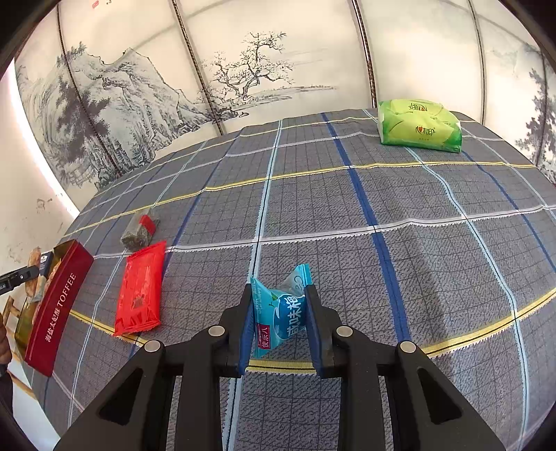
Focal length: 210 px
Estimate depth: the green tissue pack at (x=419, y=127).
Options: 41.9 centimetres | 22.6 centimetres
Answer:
22.6 centimetres
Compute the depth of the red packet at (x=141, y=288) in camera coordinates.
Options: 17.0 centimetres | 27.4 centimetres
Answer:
17.0 centimetres
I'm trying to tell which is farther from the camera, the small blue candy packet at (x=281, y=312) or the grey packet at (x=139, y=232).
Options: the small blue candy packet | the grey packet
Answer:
the grey packet
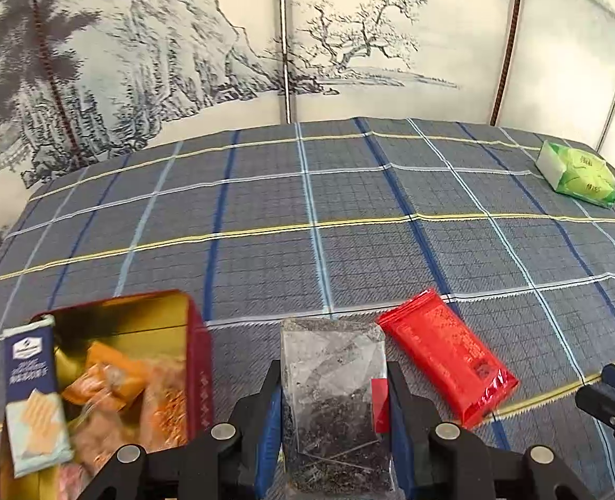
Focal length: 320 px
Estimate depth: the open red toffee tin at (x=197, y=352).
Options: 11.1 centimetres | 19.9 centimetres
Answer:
19.9 centimetres
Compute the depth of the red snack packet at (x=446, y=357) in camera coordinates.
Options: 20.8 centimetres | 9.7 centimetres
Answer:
20.8 centimetres
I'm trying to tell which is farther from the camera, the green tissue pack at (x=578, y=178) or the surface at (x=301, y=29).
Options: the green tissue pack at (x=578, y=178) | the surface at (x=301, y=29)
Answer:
the surface at (x=301, y=29)
